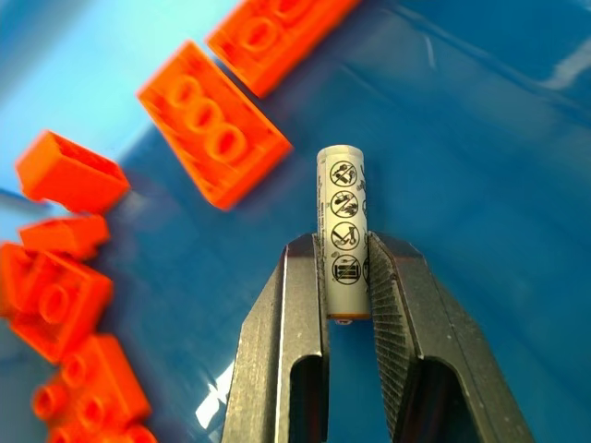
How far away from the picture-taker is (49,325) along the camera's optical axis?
13.5 centimetres

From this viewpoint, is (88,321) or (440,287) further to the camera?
(88,321)

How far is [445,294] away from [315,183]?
62mm

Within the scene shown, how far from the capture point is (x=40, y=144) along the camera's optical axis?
0.439 ft

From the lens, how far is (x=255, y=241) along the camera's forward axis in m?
0.125

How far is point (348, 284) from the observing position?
0.305 ft

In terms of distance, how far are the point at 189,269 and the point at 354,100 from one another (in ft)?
0.276

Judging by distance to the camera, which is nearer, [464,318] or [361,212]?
[464,318]

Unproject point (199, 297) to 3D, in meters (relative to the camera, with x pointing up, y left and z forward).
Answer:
(-0.028, 0.033, 0.131)

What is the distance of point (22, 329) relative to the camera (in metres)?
0.133

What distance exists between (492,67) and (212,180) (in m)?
0.096

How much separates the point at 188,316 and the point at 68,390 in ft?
0.161

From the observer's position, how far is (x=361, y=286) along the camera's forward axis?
0.093 metres

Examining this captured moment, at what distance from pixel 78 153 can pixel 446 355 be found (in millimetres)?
144

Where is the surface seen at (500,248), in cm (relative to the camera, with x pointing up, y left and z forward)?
(-0.8, -5.8, 9.9)

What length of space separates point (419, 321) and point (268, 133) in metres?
0.080

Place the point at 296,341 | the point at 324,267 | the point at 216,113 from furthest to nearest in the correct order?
1. the point at 216,113
2. the point at 324,267
3. the point at 296,341

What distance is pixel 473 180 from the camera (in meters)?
0.106

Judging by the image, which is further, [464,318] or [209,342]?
[209,342]

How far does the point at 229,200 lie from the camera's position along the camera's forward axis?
0.127m

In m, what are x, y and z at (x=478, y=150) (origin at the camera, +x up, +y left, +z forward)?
(0.021, -0.056, 0.107)

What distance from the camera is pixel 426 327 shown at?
0.063 metres

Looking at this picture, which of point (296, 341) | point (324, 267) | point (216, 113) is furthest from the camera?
point (216, 113)
